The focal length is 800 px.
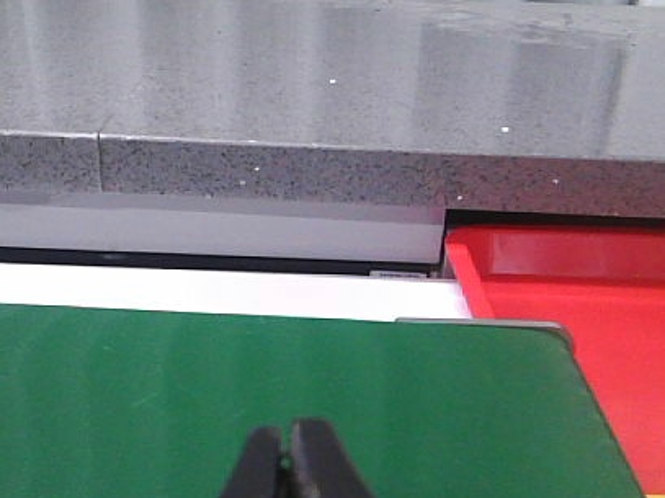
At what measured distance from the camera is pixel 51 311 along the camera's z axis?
35.1cm

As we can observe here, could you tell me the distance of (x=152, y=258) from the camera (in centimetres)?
54.9

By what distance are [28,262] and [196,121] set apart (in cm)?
15.3

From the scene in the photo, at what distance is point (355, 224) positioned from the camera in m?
0.541

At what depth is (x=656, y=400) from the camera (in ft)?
1.436

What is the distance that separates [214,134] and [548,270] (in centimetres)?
23.8

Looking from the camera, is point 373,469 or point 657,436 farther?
point 657,436

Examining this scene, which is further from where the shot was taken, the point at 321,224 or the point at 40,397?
the point at 321,224

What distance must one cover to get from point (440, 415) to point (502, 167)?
241mm

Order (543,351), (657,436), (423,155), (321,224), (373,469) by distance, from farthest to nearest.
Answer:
(321,224) > (423,155) > (657,436) > (543,351) > (373,469)

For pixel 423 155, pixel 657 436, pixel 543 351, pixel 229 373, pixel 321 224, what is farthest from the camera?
pixel 321 224

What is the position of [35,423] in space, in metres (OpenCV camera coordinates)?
(-0.107, 0.063, 0.285)

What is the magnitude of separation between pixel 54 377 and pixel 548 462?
186 mm

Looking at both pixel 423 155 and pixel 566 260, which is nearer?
pixel 423 155

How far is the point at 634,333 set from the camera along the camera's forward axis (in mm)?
502

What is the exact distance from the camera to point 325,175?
1.670 feet

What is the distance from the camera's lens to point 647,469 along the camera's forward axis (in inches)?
15.32

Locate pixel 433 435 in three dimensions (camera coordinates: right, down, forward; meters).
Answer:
(0.037, 0.068, 0.294)

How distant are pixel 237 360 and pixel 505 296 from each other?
25.8cm

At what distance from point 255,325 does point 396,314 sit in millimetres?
175

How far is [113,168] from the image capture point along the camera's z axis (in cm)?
50.2

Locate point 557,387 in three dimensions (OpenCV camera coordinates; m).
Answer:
(0.089, 0.055, 0.326)

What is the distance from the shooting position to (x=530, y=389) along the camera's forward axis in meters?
0.324
